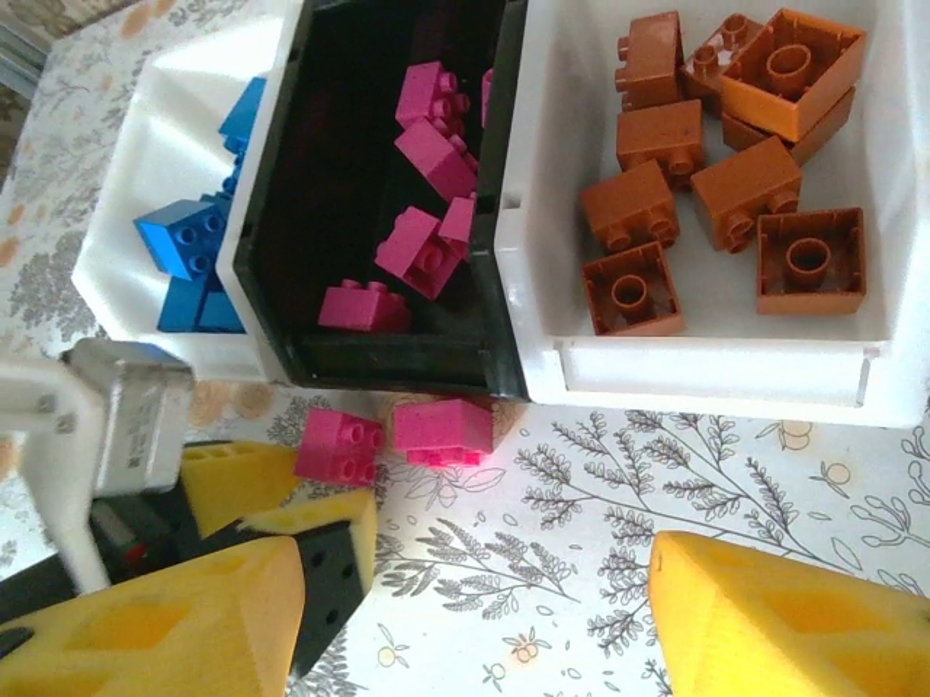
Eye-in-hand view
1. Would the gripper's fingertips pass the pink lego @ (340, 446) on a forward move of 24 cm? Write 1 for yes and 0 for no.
1
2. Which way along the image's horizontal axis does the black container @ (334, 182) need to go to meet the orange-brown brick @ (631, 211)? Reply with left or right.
right
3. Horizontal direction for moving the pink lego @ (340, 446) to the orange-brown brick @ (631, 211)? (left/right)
right
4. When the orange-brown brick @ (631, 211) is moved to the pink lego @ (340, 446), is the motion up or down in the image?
down
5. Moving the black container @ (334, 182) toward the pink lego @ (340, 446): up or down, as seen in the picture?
down
